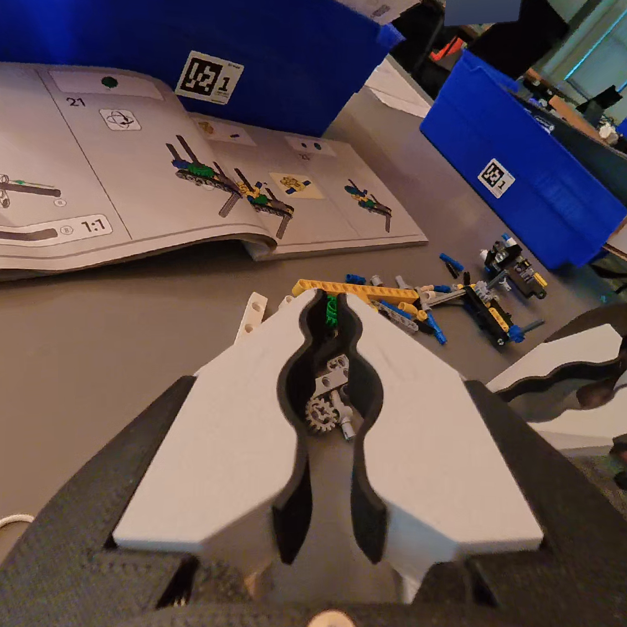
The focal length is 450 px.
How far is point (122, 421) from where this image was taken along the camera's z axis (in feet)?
0.524

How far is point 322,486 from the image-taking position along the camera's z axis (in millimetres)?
183

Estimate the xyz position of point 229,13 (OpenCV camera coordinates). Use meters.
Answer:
(-0.046, -0.168, 0.267)

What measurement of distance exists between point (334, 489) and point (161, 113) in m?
0.216

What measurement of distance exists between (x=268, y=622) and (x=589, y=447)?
0.231 m

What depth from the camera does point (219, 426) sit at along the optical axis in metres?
0.083

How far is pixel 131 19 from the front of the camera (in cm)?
24.5

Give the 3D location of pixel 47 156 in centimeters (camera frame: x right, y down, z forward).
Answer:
(-11.4, -6.7, 20.6)

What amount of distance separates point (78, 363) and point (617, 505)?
0.345m

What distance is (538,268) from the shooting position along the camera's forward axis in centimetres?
52.1

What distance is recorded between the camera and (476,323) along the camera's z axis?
13.69 inches

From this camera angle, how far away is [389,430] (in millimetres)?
81

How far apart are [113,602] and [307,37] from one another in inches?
13.10

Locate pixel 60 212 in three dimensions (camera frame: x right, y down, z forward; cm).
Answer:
(-10.3, -4.0, 19.3)

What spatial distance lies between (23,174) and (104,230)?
39mm

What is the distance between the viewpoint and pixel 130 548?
2.51 inches

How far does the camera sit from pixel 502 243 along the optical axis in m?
0.432
